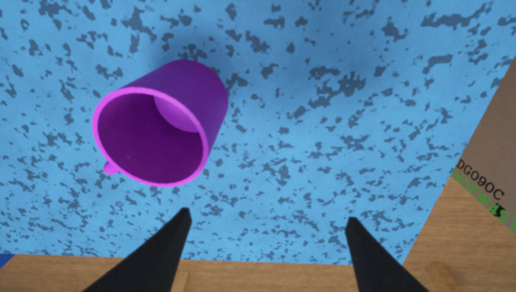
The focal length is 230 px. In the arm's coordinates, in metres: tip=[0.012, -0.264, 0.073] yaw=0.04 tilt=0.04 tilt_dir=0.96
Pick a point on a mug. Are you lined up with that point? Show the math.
Mug: pixel (160, 127)
Spot straight below the gripper: (268, 124)
Error right in the picture ~ -0.097 m
Error up in the picture ~ 0.004 m
Picture right, in the arm's axes = (cos(yaw), sin(yaw)) = (cos(0.04), sin(0.04)) = (0.999, 0.040)
Picture up, in the arm's axes = (-sin(yaw), cos(yaw)) = (-0.040, 0.999)
Move = error right * picture right + error up * picture up = -0.097 * (0.999, 0.040) + 0.004 * (-0.040, 0.999) = (-0.097, 0.000) m
Goal = tip + move = (0.012, -0.264) + (-0.097, 0.000) = (-0.085, -0.264) m
Distance to move = sqrt((-0.097)**2 + 0.000**2) = 0.097 m
Lined up (within 0.02 m)? 0.097 >= 0.02, so no
